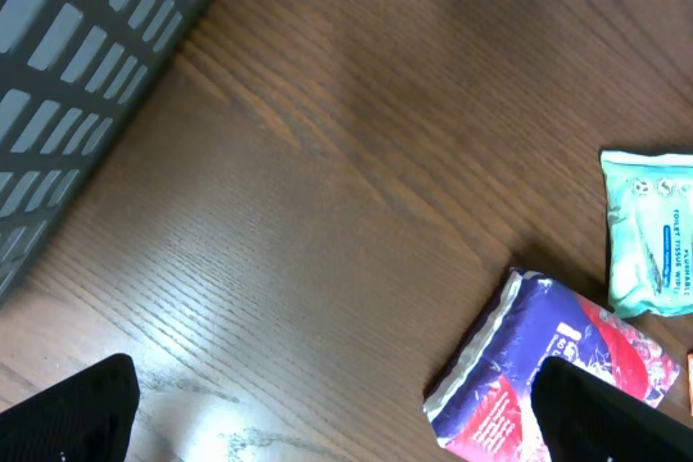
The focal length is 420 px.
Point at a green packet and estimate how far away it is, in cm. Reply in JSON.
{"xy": [665, 188], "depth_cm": 30.2}
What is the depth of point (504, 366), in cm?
26.9
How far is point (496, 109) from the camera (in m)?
0.307
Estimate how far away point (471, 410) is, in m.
0.273
